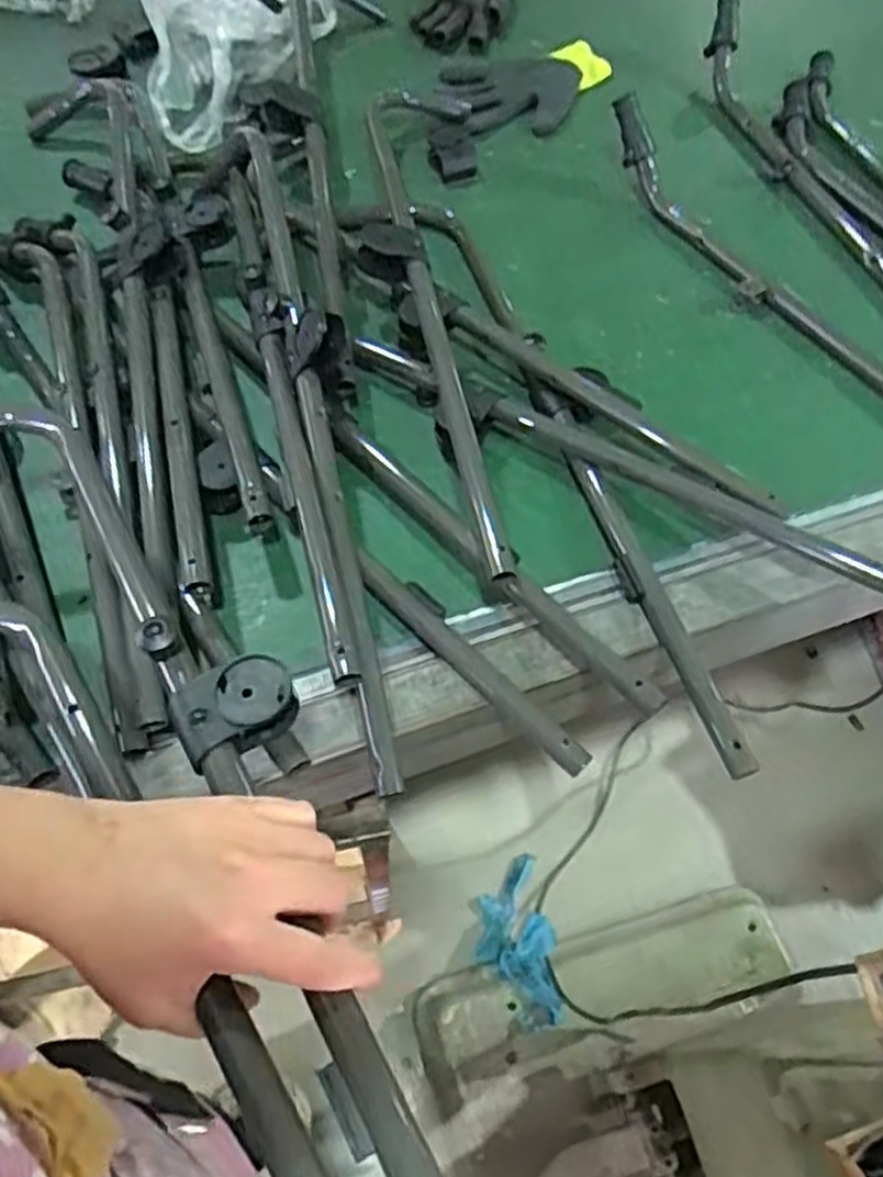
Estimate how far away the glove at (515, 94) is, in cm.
93.5
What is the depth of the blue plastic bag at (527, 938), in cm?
123.1
